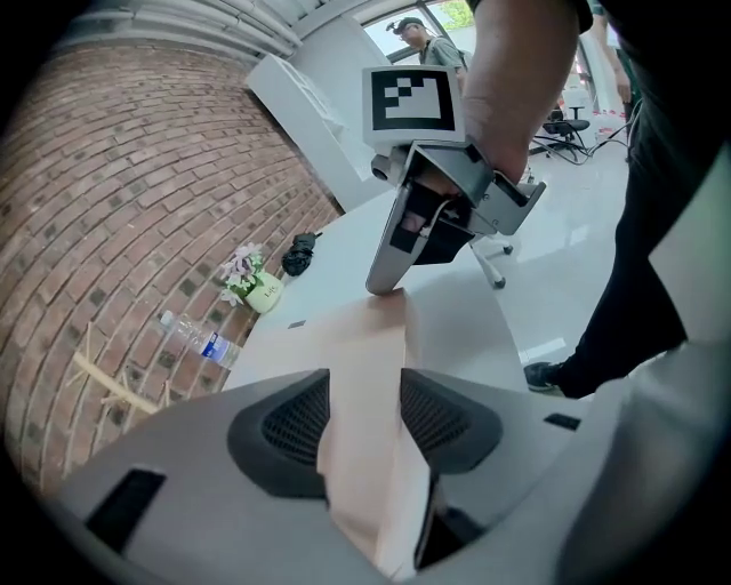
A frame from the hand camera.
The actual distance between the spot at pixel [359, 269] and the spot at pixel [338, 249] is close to 6.5 in.
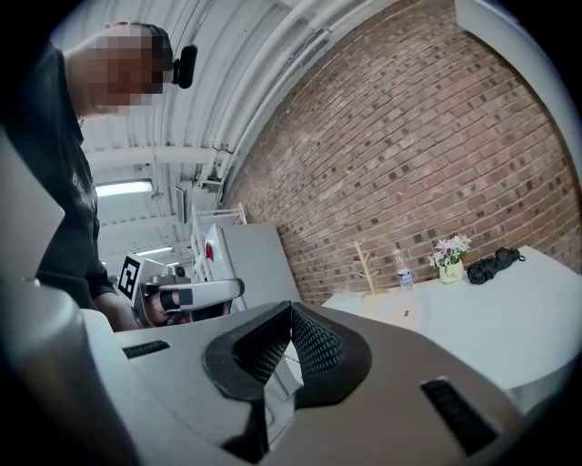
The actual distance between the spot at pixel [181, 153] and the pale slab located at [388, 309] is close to 96.2 in.
